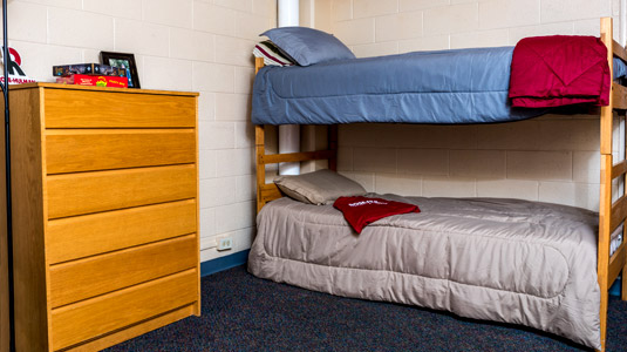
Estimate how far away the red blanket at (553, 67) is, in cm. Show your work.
Endpoints: (510, 71), (610, 71)
Actual span ≈ 38.4 cm
Apparent span = 610 - 510 = 100 px
Focal length ≈ 560 px
Depth = focal length × actual span / apparent span = 560 × 38.4 / 100 = 215.0 cm
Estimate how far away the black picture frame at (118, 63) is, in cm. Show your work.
Endpoints: (100, 62), (135, 62)
Actual span ≈ 16.9 cm
Apparent span = 135 - 100 = 35 px
Depth = focal length × actual span / apparent span = 560 × 16.9 / 35 = 270.4 cm
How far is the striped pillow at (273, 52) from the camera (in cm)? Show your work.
Endpoints: (259, 42), (288, 66)
Actual span ≈ 21.8 cm
Apparent span = √((288 - 259)² + (66 - 42)²) = 38 px
Depth = focal length × actual span / apparent span = 560 × 21.8 / 38 = 321.3 cm
